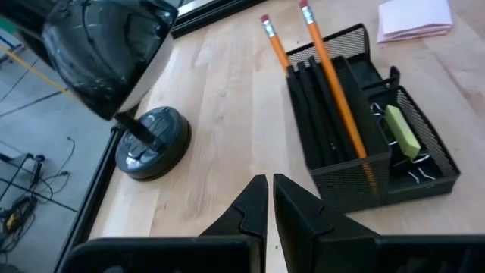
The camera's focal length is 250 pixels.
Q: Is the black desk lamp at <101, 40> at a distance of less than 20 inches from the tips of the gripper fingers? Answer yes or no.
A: yes
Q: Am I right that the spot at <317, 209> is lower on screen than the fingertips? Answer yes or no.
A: yes
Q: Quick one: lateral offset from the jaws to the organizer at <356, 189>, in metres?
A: right by 0.079 metres
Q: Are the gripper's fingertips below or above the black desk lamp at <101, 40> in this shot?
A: below
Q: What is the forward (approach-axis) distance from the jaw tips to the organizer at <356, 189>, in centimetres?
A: 7.4 centimetres
